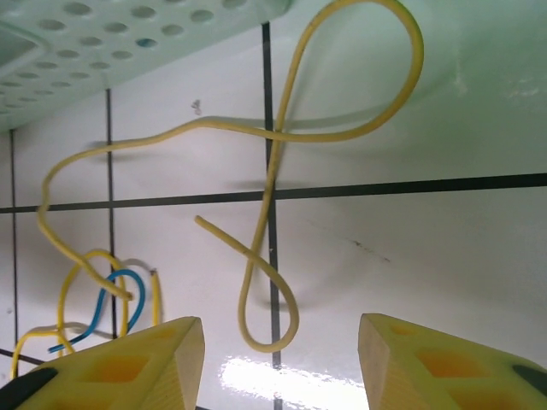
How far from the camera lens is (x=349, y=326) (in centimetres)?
12.7

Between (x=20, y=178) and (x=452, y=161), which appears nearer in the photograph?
(x=452, y=161)

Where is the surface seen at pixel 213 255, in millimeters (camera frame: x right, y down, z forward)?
(-27, 22, 155)

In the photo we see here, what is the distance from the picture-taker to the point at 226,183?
0.151m

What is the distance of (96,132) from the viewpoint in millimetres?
191

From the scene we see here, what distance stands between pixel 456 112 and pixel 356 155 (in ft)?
0.116

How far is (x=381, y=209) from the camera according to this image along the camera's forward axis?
0.398 ft

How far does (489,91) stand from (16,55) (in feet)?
0.574

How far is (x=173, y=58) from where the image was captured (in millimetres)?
159

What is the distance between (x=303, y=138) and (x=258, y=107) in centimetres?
2.6

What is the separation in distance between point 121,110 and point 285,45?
0.322 ft

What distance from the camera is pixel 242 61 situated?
14.7cm

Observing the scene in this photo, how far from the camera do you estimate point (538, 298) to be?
101 millimetres

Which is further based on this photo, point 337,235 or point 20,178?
point 20,178

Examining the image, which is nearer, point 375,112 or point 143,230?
point 375,112

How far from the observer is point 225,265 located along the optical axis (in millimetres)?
152

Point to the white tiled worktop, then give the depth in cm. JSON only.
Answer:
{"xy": [410, 256], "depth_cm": 11.7}

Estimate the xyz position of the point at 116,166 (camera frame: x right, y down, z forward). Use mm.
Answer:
(-86, -23, 184)
